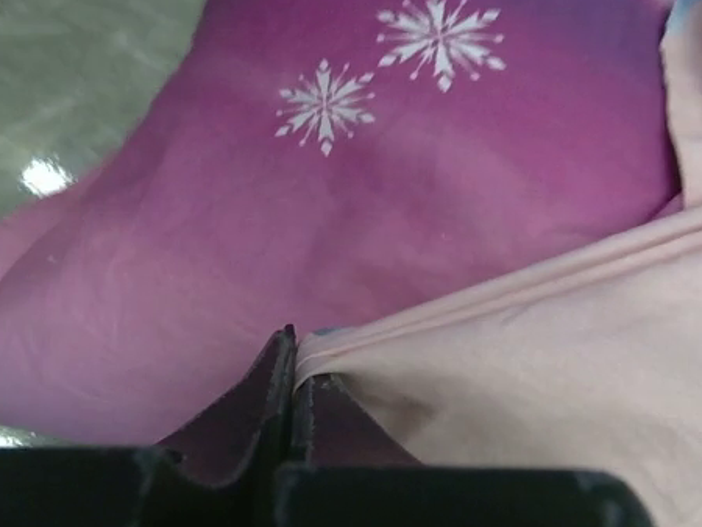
Measured in 3D, the distance from the spot at pixel (166, 406) to the purple pillowcase located at (421, 161) is 10.5cm.
The segment joining the spot at pixel (440, 88) and the spot at pixel (426, 247) has a length of 5.0cm.
The direct distance between the spot at pixel (253, 340) and the spot at pixel (167, 396) works out to 3.1cm.
Looking through the camera, the purple pillowcase located at (421, 161) is about 18.1cm away.
From the viewpoint of this photo, the spot at pixel (440, 88) is 18.7cm away.
